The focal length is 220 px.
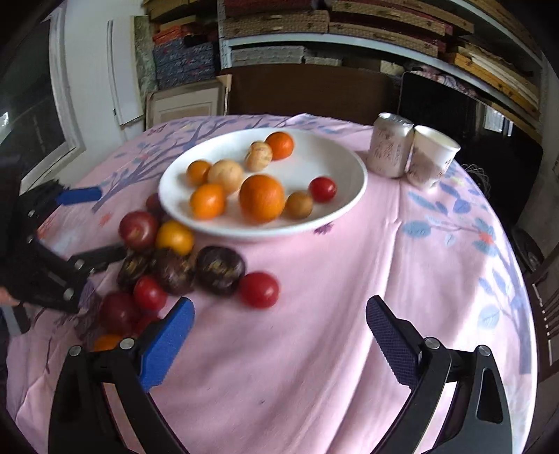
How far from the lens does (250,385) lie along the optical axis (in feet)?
0.394

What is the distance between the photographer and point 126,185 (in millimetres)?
300

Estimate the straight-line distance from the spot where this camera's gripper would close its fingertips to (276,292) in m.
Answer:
0.023

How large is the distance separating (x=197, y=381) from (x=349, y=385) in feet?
0.347

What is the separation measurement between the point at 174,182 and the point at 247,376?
239 millimetres

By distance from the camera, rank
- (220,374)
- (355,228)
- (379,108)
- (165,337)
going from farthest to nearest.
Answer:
(379,108) → (355,228) → (220,374) → (165,337)

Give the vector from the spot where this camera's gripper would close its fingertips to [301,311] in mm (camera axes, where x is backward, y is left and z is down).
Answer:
(-29, -15, 20)

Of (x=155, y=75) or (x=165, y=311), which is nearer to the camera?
(x=165, y=311)

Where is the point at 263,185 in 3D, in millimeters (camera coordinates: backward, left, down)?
(-187, 15, -47)

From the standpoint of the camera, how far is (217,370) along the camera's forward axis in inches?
5.00

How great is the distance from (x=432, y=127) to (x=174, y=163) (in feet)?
3.313

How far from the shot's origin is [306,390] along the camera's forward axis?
0.115 meters

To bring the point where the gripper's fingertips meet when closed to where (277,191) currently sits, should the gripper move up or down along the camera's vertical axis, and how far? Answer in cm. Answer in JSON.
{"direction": "up", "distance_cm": 7.8}

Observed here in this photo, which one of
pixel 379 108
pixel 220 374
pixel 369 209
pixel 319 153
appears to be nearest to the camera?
pixel 220 374

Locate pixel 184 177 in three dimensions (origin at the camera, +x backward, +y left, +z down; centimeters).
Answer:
(-27.3, 13.5, -8.5)

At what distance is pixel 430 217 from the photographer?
22.2 centimetres

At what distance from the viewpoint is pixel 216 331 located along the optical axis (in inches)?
5.82

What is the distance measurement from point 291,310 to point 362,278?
0.068 m

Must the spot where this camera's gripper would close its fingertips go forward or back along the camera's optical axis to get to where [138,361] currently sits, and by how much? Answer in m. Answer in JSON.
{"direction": "back", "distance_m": 0.072}

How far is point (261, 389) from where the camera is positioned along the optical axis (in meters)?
0.118

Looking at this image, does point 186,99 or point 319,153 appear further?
point 186,99

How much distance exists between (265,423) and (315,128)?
48.4 cm

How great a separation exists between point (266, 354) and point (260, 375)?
0.64 inches

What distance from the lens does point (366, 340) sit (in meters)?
0.137

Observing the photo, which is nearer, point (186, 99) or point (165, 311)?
point (165, 311)

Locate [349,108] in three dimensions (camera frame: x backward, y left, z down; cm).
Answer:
(-85.7, -32.9, -62.4)

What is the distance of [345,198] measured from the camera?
220mm
